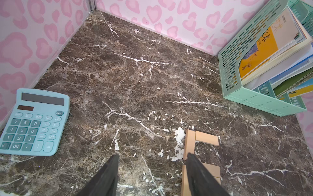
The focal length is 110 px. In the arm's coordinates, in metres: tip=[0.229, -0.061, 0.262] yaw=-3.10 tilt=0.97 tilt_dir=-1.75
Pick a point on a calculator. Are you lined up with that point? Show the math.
Calculator: at (34, 122)
Where the gripper would land, going straight down: (126, 157)
Gap right in the picture ≈ -0.230 m
Gap up in the picture ≈ 0.074 m
Picture right, in the arm's axes = (cos(yaw), sin(yaw)) = (cos(-3.10), sin(-3.10)) = (-0.999, -0.042)
Picture up, in the arm's axes = (-sin(yaw), cos(yaw)) = (0.042, -0.999)
Move = gap right × picture right + gap up × picture up = -0.230 × (-0.999, -0.042) + 0.074 × (0.042, -0.999) = (0.233, -0.064) m
Goal = tip + move = (0.229, -0.061) + (0.233, -0.064) = (0.462, -0.125) m
Distance to move = √(0.233² + (-0.064)²) = 0.242 m
Lined up (within 0.02 m)? 0.242 ≥ 0.02, so no
